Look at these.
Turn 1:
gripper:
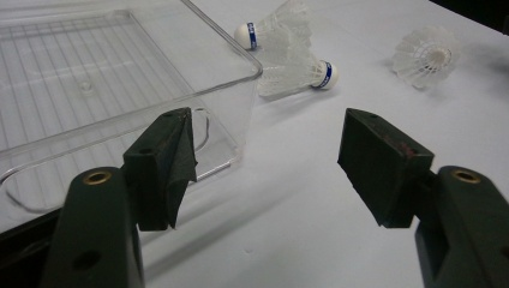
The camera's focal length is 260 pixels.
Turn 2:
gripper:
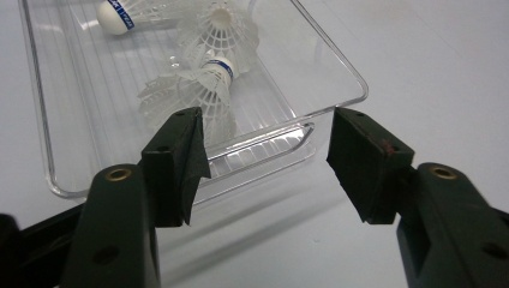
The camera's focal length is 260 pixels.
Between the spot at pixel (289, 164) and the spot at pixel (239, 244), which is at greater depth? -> spot at pixel (289, 164)
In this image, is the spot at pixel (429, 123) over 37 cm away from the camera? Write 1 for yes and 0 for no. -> 0
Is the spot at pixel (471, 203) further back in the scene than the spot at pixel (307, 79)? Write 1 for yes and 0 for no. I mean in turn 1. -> 0
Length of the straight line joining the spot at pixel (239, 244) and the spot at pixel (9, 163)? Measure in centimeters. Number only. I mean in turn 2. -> 15.7
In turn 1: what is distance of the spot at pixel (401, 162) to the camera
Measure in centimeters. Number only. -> 7.5
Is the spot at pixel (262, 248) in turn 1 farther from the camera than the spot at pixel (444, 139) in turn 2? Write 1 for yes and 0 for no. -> 0
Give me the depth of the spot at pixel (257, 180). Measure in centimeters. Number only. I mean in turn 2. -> 19.1
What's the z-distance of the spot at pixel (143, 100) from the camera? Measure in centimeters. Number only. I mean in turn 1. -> 21.6
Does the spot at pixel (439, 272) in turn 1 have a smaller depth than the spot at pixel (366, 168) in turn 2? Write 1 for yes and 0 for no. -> 1
